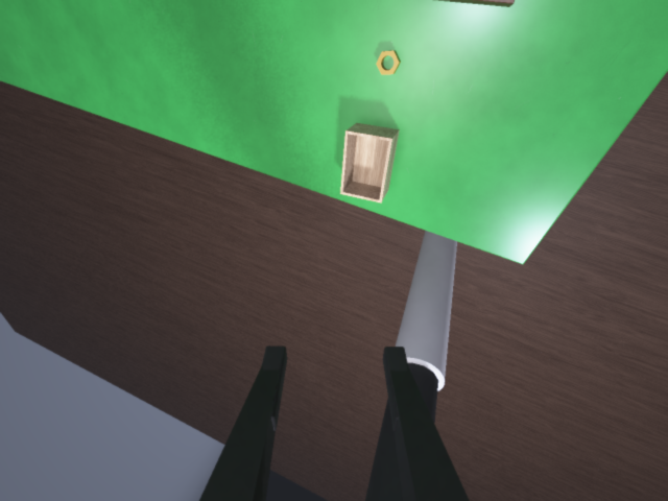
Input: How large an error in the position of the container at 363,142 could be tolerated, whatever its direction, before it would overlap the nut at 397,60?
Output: Approximately 5.1 centimeters
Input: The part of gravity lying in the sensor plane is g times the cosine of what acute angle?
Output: Approximately 50 deg
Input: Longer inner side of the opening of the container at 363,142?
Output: Approximately 6.6 centimeters
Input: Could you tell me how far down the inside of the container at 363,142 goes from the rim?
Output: Approximately 3.5 centimeters
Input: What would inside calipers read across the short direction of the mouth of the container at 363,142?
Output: Approximately 4.4 centimeters
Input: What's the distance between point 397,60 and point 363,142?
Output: Approximately 8.7 centimeters
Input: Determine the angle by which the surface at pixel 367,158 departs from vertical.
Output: Approximately 90 deg
